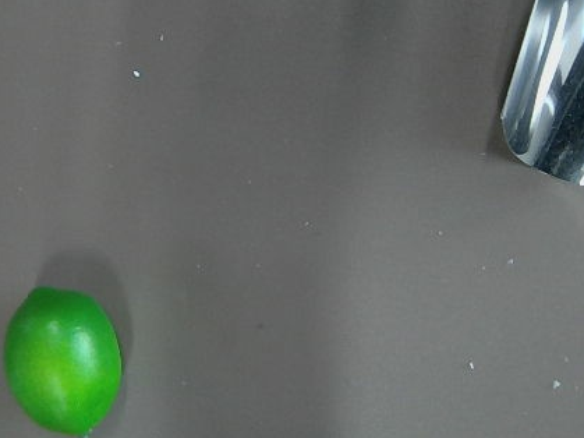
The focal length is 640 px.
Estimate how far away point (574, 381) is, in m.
0.313
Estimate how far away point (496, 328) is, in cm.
31.8
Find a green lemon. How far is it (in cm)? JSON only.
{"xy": [62, 349], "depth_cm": 30.4}
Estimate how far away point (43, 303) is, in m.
0.314
